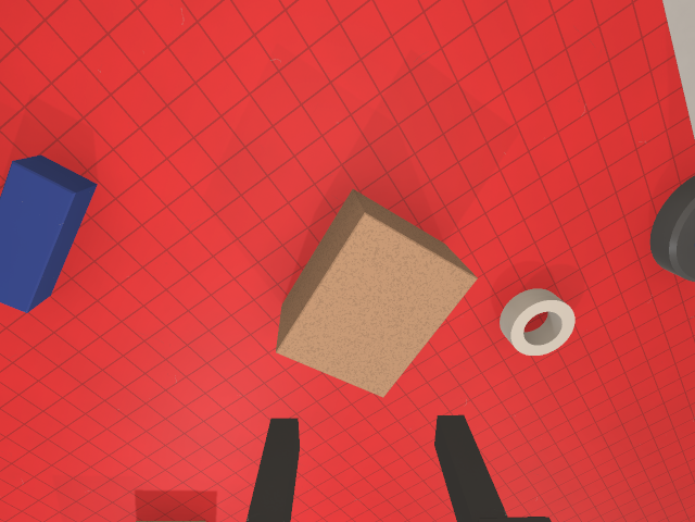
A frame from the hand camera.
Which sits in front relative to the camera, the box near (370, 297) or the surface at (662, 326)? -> Pretty sure it's the box near (370, 297).
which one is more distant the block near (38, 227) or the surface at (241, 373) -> That would be the surface at (241, 373).
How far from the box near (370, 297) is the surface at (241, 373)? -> My estimate is 153 millimetres.
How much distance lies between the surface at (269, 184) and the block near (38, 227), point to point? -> My estimate is 139 millimetres.
